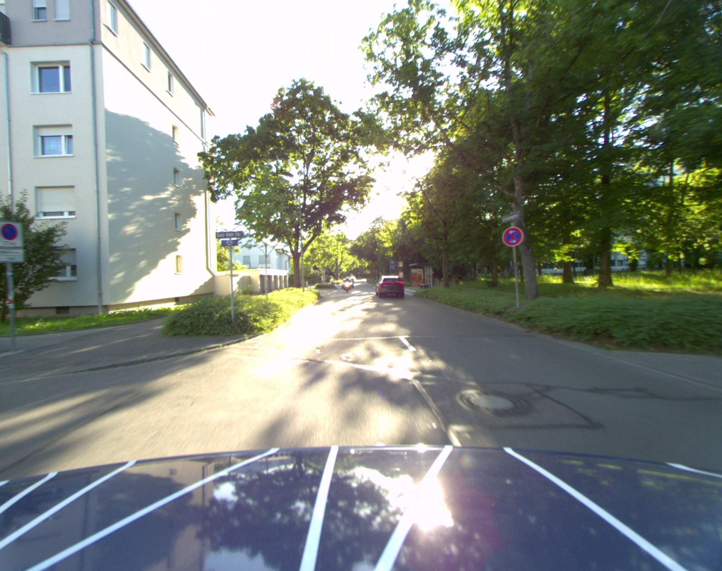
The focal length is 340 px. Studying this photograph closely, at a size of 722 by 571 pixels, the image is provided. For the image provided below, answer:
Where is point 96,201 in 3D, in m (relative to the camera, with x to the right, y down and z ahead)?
(-11.57, -3.66, 13.73)

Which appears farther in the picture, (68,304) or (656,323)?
(68,304)

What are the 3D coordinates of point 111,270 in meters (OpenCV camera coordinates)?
(-11.10, -0.65, 14.07)

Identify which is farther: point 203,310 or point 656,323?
point 203,310

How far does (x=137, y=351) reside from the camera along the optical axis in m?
7.85

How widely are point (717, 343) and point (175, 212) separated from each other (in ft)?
74.8

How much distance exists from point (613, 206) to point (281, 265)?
170 ft

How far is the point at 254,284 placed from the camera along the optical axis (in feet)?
104

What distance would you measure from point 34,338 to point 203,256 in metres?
15.1

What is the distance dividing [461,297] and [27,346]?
53.5 ft

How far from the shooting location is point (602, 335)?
7.32 m

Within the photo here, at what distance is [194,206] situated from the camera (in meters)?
22.5

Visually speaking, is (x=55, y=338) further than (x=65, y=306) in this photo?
No

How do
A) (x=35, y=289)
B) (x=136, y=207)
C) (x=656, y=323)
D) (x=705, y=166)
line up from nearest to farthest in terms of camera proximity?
(x=656, y=323) < (x=705, y=166) < (x=35, y=289) < (x=136, y=207)

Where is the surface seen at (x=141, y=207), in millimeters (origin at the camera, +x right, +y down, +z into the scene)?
(-11316, -3991, 16289)

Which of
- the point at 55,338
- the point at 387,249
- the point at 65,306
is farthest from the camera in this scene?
the point at 387,249

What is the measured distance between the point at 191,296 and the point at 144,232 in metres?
6.23

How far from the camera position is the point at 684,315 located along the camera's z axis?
6.86 metres

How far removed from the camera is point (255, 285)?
104 feet

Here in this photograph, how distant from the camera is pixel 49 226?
13615 millimetres

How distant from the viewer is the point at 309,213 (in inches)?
967

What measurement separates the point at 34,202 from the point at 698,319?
22010 mm

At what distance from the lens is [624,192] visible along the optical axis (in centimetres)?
1341
